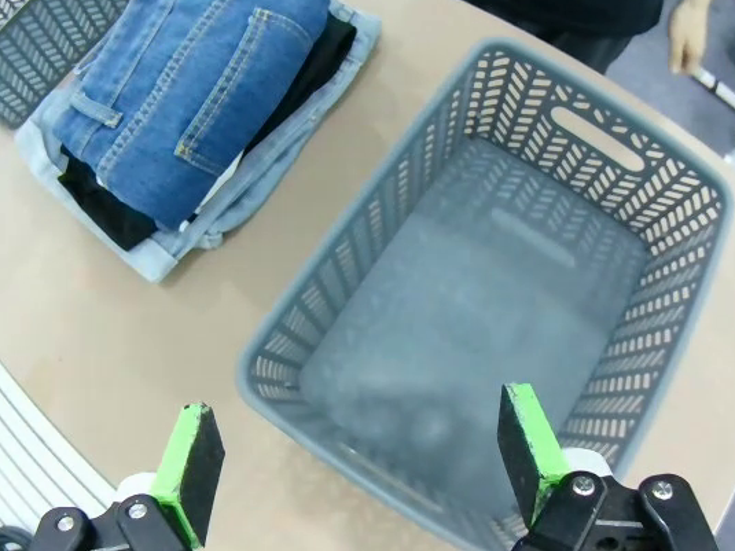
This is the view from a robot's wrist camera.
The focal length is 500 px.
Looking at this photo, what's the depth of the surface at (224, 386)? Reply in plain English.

Around 391 millimetres.

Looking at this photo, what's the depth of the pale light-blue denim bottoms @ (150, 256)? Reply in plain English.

Around 388 millimetres.

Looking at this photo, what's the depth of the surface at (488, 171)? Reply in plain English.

Around 429 millimetres.

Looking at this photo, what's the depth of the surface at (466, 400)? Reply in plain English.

Around 378 millimetres.

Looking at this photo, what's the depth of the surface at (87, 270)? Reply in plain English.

Around 421 millimetres.

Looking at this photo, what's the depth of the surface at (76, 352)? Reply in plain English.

Around 400 millimetres.

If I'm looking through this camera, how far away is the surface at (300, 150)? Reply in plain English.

442 millimetres.

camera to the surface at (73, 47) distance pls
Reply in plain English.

About 472 millimetres.

